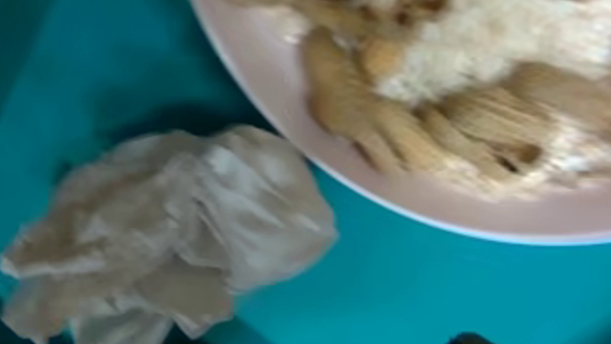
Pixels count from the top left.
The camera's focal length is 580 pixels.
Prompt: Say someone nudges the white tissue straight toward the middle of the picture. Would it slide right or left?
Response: right

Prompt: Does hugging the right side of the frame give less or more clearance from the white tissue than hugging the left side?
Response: more

